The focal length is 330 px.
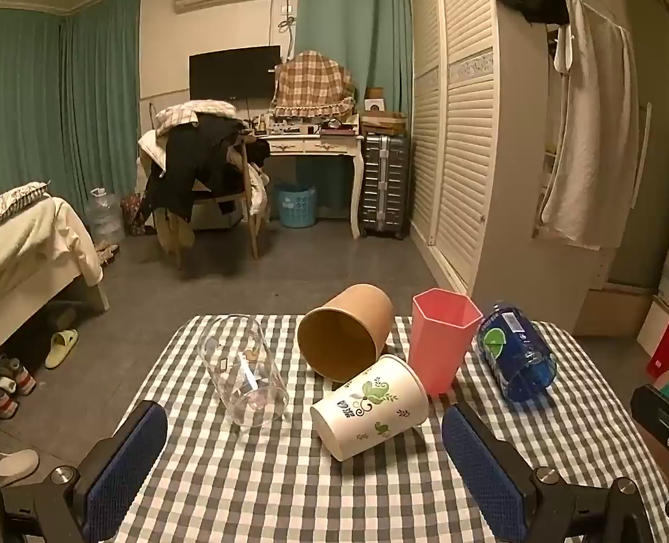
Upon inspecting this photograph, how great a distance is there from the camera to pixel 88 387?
34.34 inches

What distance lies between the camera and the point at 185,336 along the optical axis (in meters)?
0.39

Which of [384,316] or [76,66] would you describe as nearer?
[384,316]

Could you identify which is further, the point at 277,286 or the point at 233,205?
the point at 233,205

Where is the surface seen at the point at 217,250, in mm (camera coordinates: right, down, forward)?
(-729, -145, 2013)

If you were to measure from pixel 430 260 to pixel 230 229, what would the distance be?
142.2cm

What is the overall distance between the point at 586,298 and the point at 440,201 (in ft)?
3.08

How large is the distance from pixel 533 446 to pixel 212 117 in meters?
1.60

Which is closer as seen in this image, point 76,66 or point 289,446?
point 289,446

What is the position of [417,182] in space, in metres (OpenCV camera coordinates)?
(0.578, -0.620, 2.215)

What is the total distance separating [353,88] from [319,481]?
98.43 inches

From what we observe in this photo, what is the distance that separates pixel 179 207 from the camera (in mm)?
1460

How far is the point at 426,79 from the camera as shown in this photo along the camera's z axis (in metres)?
1.85

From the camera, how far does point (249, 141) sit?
5.376ft

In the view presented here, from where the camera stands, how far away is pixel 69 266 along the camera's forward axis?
1.05m

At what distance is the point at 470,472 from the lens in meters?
0.08

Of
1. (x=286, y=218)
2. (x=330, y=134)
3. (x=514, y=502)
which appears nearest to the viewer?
(x=514, y=502)

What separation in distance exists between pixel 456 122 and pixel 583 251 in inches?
33.54

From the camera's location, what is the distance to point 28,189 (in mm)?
807

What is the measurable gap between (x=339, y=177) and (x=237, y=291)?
1.27 metres

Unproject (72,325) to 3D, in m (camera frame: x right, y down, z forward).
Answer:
(-1.213, 0.218, 1.191)

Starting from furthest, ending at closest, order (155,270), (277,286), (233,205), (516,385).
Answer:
(233,205), (155,270), (277,286), (516,385)

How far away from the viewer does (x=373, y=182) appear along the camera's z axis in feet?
7.00
